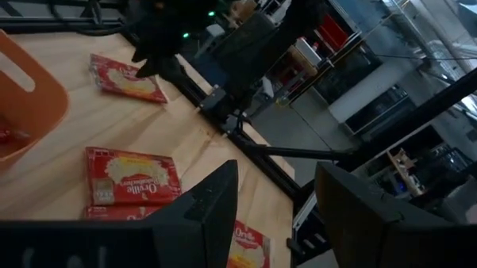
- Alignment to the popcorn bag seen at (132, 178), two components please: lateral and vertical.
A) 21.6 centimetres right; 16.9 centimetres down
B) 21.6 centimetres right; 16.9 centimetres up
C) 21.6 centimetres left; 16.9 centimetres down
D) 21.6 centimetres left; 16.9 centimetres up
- C
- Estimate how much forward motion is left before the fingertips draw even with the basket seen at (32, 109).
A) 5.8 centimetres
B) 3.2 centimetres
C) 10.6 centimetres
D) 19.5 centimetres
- D
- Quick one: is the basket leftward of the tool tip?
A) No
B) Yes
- B
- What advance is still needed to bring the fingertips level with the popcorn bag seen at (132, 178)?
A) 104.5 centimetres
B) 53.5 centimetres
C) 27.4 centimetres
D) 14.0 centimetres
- C
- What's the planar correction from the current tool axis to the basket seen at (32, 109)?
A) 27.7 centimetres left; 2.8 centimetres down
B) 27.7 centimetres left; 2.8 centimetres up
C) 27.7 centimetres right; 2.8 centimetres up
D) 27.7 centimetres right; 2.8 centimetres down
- A
